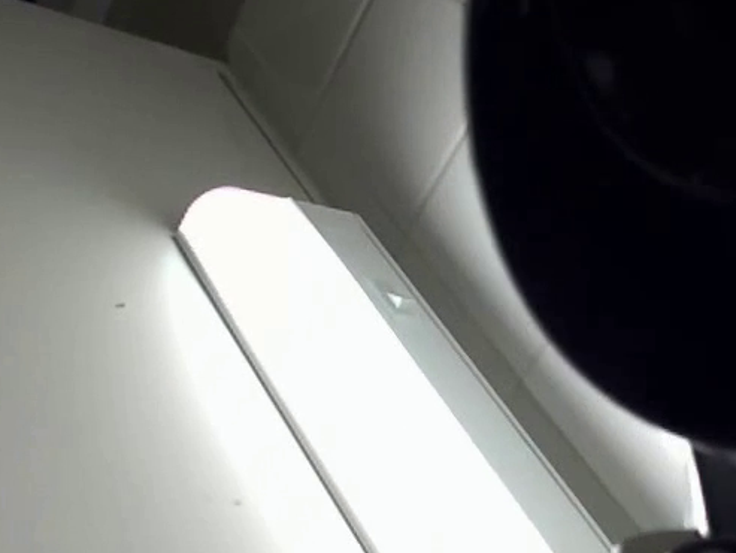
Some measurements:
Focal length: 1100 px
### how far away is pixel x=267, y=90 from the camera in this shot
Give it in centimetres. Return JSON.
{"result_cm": 66.5}

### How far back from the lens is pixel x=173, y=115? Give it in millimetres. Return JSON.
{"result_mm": 595}

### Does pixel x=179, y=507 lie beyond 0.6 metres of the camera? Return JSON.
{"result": false}

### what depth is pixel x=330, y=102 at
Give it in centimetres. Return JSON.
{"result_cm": 62.7}

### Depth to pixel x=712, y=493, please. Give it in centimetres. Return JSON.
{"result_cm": 13.9}

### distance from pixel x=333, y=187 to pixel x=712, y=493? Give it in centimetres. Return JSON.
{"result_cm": 48.4}

